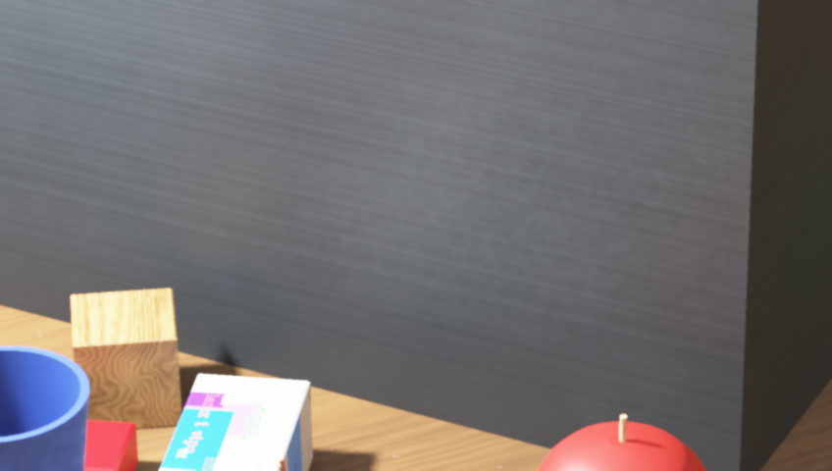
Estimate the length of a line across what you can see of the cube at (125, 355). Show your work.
Real size ≈ 5.4 cm
Endpoints: (121, 291), (130, 422)
Apparent size = √((130 − 121)² + (422 − 291)²) = 131 px
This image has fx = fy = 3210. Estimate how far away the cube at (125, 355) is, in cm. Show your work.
Distance from the camera = focal length × real size / apparent size = 3210 × 5.4 / 131 = 132.3 cm
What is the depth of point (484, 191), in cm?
123.0
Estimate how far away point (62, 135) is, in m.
1.318
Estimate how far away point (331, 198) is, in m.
1.266
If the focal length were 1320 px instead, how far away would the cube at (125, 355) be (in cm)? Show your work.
Distance from the camera = focal length × real size / apparent size = 1320 × 5.4 / 131 = 54.4 cm
